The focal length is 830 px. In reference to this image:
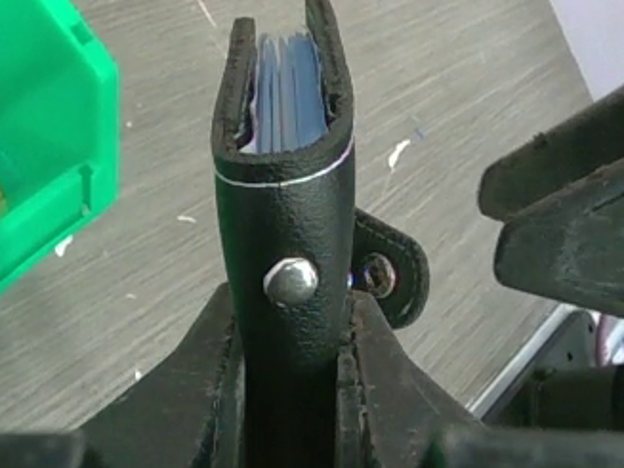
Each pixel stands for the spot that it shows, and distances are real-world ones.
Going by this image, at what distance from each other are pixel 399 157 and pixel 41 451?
1.560 ft

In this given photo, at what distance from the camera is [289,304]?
0.102 meters

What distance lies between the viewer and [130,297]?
354 millimetres

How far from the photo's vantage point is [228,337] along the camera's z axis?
0.118 metres

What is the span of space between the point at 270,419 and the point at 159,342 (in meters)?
0.255

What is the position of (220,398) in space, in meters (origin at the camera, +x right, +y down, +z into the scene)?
(-0.011, 0.019, 0.095)

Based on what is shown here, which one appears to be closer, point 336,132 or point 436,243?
point 336,132

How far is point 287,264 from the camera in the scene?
0.324 feet

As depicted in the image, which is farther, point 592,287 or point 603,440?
point 592,287

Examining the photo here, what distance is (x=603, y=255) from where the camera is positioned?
153 mm

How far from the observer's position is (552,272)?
15.5 cm

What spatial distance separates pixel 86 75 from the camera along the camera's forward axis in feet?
0.901

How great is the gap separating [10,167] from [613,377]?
35.6cm

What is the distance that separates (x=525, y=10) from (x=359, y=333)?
60.1 cm

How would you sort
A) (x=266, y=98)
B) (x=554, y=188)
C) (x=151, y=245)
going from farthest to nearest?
1. (x=151, y=245)
2. (x=554, y=188)
3. (x=266, y=98)

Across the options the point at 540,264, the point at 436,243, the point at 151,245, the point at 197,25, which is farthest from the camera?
the point at 436,243

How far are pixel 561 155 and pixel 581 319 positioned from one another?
0.403 metres

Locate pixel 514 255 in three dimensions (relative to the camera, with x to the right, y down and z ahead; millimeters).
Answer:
(38, 4, 155)

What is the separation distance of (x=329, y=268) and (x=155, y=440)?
0.031m

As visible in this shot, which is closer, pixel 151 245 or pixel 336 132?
pixel 336 132

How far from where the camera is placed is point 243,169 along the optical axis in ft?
0.307

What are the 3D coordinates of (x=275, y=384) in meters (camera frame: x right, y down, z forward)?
(-0.005, 0.020, 0.108)

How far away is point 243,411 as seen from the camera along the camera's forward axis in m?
0.108
